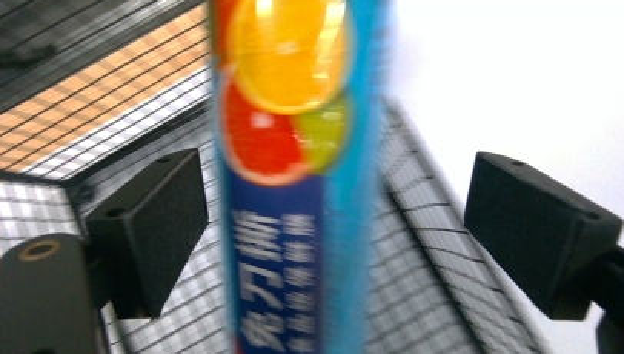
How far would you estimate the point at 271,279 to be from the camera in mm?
100

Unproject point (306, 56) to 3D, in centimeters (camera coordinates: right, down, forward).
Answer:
(-0.1, -3.1, 8.7)

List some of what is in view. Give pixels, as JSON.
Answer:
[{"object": "black wire basket", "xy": [449, 285]}]

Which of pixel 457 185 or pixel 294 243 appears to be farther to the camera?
pixel 457 185

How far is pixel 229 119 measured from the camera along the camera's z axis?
9.6 cm

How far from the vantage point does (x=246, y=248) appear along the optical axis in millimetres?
101

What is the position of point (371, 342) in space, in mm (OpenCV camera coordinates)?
(37, 104, 209)

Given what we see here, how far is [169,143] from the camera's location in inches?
9.44

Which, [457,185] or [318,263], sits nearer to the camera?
[318,263]

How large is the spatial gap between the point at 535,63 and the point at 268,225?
0.228 m

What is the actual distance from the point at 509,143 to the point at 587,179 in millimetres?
53

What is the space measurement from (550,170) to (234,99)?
21.5cm

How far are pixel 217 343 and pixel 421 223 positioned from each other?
6.06 inches

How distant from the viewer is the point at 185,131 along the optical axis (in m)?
0.240

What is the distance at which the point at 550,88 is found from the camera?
222 mm

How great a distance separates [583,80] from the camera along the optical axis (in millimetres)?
221

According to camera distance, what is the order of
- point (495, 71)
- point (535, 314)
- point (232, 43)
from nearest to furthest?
point (232, 43) < point (535, 314) < point (495, 71)

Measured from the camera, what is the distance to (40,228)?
230 millimetres
